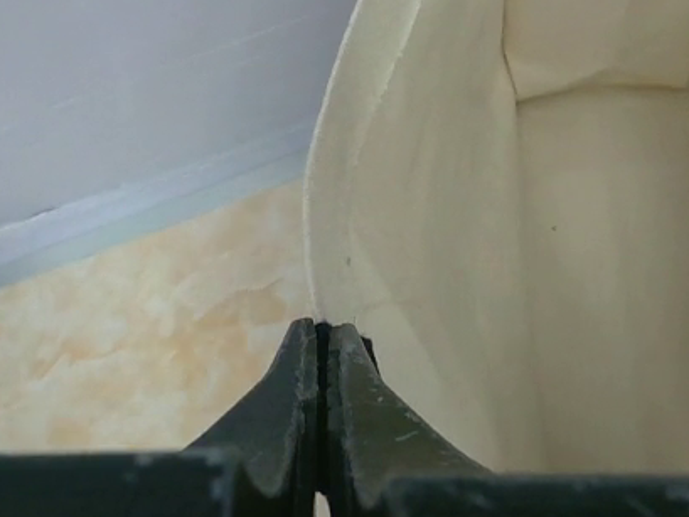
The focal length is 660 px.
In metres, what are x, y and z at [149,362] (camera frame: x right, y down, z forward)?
(-0.119, 0.064, 0.396)

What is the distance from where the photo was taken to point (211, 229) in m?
0.431

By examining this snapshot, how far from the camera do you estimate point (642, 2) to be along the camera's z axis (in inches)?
11.97

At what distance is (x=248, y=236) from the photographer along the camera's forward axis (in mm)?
425

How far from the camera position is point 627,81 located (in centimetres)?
34.8

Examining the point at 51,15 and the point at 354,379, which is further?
the point at 51,15

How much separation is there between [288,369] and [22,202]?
1.256 feet

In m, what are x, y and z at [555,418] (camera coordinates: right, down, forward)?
(0.100, 0.076, 0.317)

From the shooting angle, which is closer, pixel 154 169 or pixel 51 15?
pixel 51 15

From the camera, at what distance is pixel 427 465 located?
8.1cm

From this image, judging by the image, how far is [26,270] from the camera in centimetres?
43.8

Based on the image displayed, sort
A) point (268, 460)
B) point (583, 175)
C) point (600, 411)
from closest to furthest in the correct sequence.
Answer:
point (268, 460) < point (600, 411) < point (583, 175)

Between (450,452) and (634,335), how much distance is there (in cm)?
26.7

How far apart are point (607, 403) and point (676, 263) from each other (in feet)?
0.255

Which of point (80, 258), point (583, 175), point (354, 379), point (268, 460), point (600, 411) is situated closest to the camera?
point (268, 460)

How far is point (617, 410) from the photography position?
315mm

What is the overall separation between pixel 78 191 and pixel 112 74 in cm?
10.5

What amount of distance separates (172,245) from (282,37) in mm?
150

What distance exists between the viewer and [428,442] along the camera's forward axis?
8.9cm

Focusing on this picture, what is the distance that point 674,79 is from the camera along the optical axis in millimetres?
344

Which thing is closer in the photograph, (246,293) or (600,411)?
(600,411)

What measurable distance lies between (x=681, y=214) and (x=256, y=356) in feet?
0.791

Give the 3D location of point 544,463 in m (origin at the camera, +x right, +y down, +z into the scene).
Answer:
(0.094, 0.097, 0.312)
